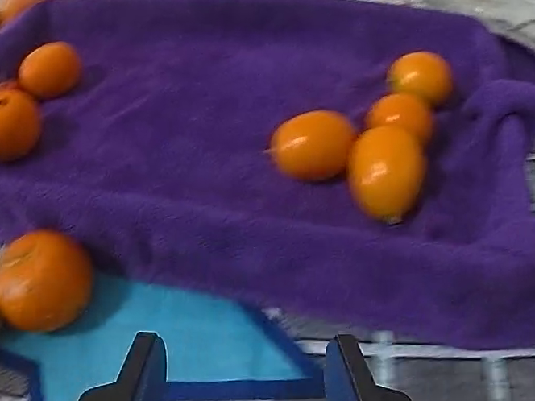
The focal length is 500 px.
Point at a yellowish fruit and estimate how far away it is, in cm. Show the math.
Location: (385, 165)
Edges: (349, 162), (422, 183)
Span in pixels = sqrt((422 - 349)**2 + (183 - 162)**2) = 76 px
Physical span ~ 3.2 cm
Depth = focal length * physical span / span in pixels = 500 * 3.2 / 76 = 21.1 cm
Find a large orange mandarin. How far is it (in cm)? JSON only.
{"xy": [40, 278], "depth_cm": 17.1}
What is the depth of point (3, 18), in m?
0.355
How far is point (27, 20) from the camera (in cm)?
32.9
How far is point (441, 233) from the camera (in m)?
0.191
